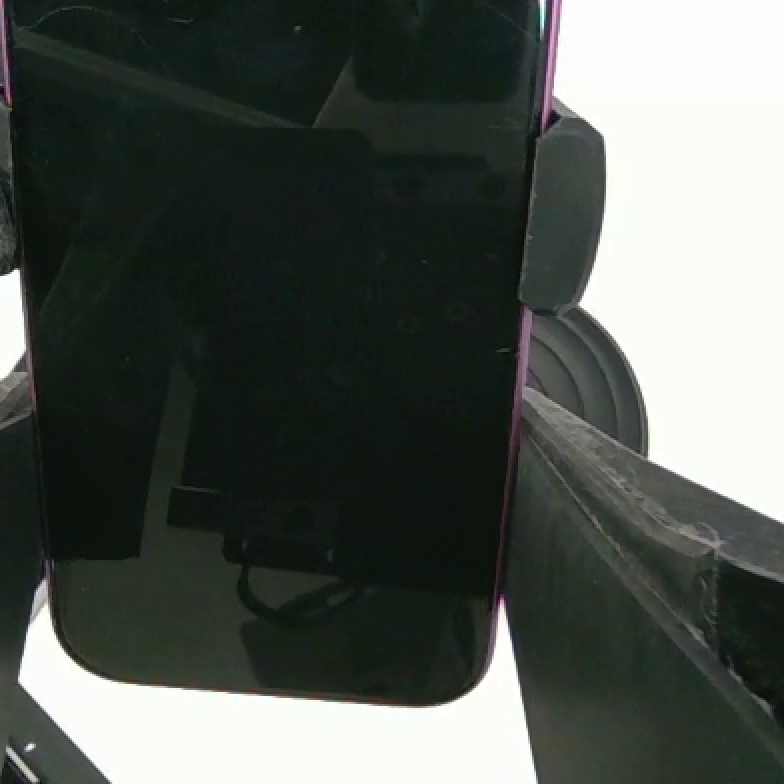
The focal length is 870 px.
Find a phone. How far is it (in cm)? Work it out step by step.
Pixel: (279, 29)
Endpoints: (23, 264), (521, 264)
Size in the image = 521 − 23 = 498 px
True size ≈ 6.4 cm
Depth = focal length × true size ÷ size in the image = 870 × 6.4 ÷ 498 = 11.2 cm
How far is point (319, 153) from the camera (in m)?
0.11
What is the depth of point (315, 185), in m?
0.11
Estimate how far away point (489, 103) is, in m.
0.10
